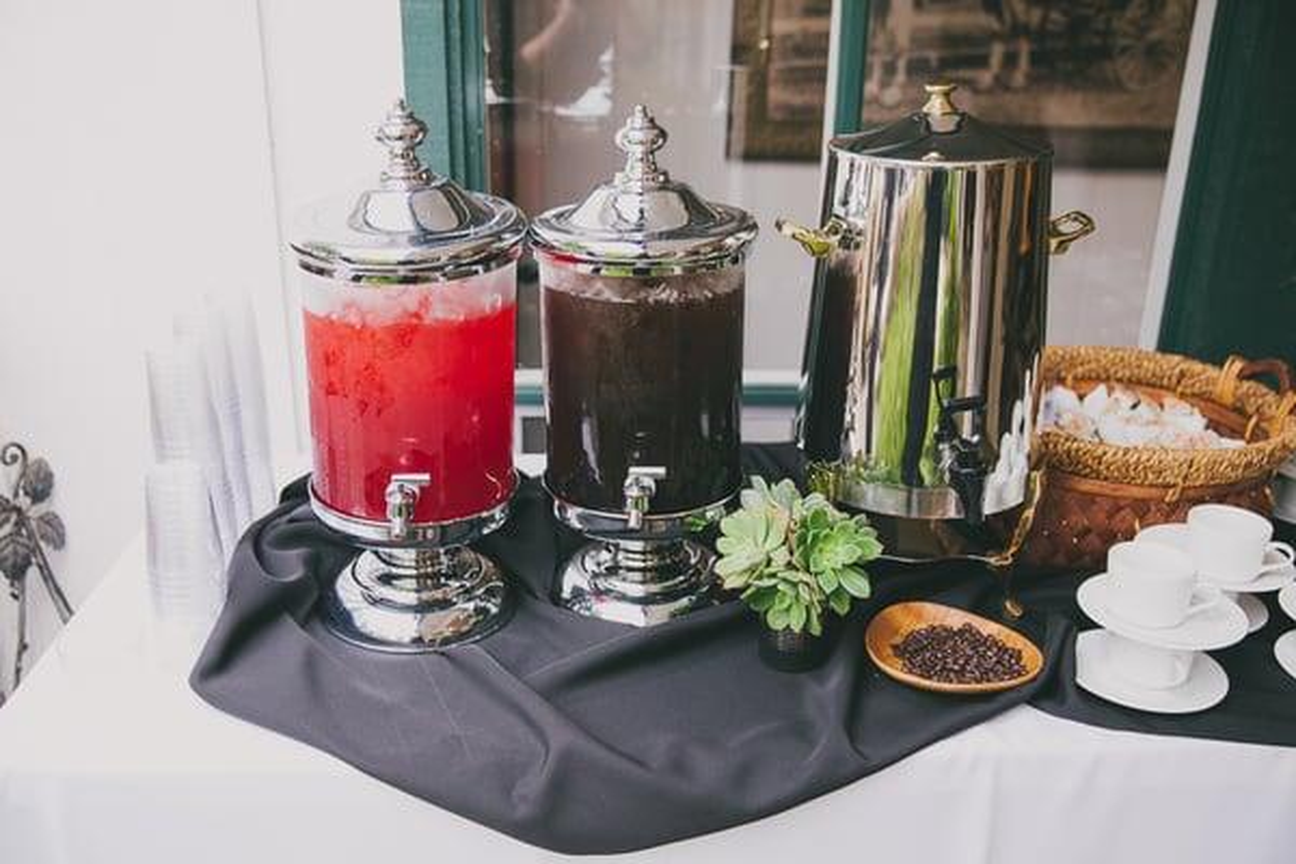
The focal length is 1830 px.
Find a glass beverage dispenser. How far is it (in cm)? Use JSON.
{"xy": [413, 396], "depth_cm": 166.4}
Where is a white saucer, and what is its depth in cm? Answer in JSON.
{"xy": [1176, 638], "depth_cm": 162.4}
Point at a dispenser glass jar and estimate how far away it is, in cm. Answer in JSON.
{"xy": [411, 392], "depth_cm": 166.3}
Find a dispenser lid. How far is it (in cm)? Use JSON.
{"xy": [409, 221], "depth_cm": 163.8}
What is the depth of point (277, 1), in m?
2.130
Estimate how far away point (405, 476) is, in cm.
168.3
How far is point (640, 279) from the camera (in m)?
1.661
